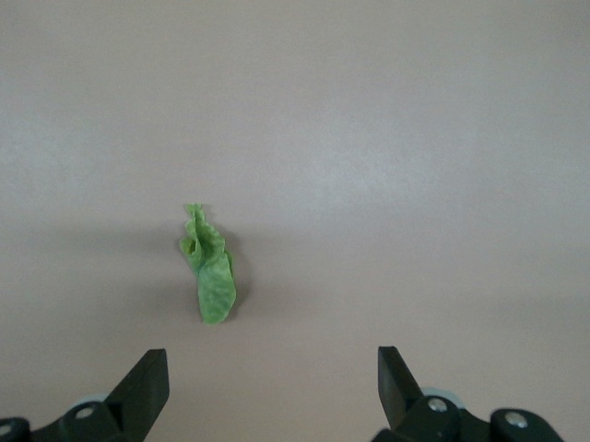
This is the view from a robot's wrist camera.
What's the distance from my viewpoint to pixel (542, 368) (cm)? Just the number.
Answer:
47.5
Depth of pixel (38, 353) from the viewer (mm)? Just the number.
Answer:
455
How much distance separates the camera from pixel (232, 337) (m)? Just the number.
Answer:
0.461
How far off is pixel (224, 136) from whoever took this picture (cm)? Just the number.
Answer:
44.1
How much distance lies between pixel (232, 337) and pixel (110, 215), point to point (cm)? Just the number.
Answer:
21.9
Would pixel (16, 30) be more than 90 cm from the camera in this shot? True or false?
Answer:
False
